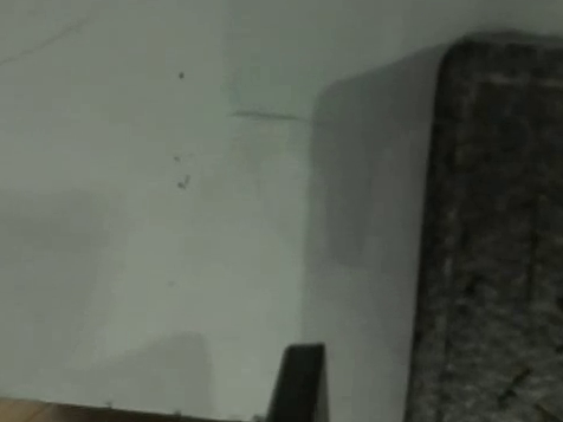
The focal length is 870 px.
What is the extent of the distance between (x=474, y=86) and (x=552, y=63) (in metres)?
0.015

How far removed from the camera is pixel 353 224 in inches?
7.35

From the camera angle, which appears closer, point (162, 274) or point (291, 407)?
point (291, 407)

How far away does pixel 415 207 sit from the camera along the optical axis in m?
0.182

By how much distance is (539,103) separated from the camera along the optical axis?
0.516 ft

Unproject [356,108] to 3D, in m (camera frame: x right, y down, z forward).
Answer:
(0.016, -0.021, 0.183)

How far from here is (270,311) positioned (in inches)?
7.69

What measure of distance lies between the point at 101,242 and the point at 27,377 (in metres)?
0.039

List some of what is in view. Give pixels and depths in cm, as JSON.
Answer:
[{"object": "white tabletop", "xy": [69, 212], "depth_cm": 20.7}]

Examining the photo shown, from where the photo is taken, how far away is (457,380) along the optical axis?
0.168 metres

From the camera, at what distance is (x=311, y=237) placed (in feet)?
0.624

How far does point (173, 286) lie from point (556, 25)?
0.101 metres

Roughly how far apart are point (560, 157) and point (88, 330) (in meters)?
0.116

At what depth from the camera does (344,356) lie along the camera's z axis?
0.627 ft

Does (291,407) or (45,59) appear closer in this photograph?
(291,407)

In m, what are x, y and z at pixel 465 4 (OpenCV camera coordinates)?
(0.037, -0.041, 0.173)

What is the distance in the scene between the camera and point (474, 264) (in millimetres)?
164
